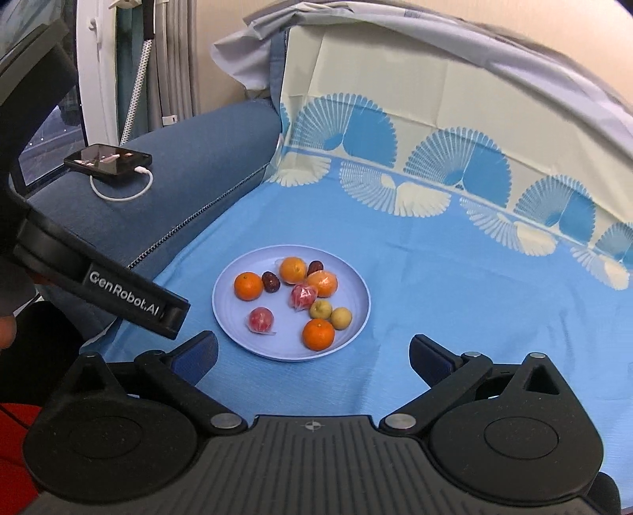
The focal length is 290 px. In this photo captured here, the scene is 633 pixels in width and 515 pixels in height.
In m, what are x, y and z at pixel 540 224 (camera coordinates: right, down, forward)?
(0.576, -0.106, 0.590)

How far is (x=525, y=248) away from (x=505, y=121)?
30.0 cm

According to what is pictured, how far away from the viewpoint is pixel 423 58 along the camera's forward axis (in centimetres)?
52.5

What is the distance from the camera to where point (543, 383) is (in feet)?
0.223

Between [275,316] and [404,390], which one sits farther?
[275,316]

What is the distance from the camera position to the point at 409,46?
20.48 inches

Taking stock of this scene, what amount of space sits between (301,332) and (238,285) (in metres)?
0.099

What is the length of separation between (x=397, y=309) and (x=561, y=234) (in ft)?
1.907

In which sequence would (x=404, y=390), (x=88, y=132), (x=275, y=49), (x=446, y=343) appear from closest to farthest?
(x=404, y=390), (x=446, y=343), (x=275, y=49), (x=88, y=132)

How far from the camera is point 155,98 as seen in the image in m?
0.726

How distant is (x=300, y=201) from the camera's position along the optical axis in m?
0.598

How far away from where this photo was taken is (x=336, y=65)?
0.595 metres

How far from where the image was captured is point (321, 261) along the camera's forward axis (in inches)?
16.99

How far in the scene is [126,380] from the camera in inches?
3.00

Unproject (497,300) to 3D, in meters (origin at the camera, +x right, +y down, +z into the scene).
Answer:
(0.292, 0.054, 0.406)

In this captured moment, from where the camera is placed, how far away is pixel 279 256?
0.436 meters

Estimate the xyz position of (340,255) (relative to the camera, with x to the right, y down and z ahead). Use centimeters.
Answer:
(4.1, -1.7, 47.4)

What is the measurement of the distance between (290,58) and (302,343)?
26.92 inches

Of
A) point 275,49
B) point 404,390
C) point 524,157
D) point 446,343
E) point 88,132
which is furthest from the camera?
point 88,132

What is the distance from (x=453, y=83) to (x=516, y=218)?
35.6cm

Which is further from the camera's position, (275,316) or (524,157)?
(524,157)

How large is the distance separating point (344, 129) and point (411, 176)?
0.645 ft
